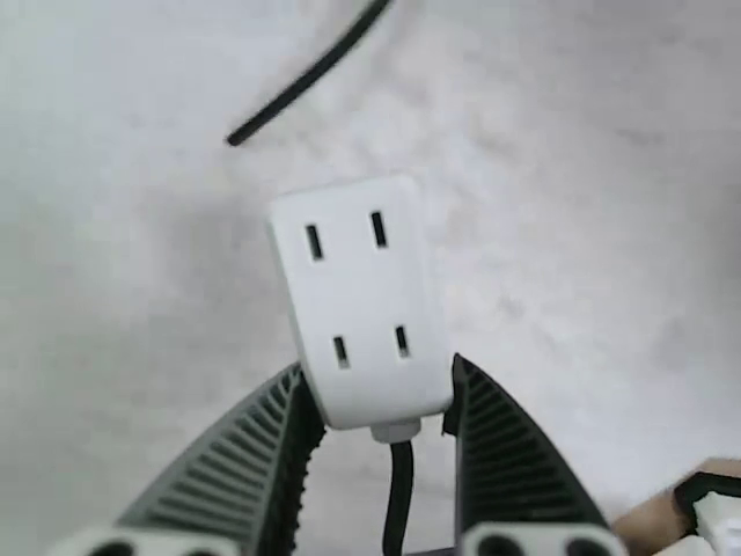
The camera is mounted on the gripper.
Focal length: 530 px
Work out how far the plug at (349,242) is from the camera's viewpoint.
9.5 cm
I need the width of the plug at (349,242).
2.8 cm
